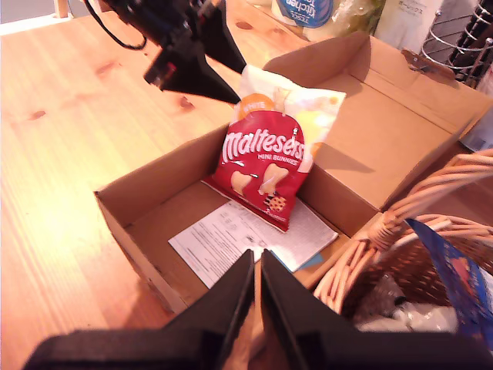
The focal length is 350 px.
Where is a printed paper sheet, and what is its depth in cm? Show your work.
Pixel: (246, 235)
Endpoints: (177, 253), (324, 223)
Size in the image = √((324 - 177)² + (253 - 223)²) = 150 px
Real size ≈ 17.1 cm
Distance = focal length · real size / size in the image = 350 · 17.1 / 150 = 39.9 cm
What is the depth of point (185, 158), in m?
0.377
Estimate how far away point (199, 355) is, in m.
0.052
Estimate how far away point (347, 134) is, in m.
0.429
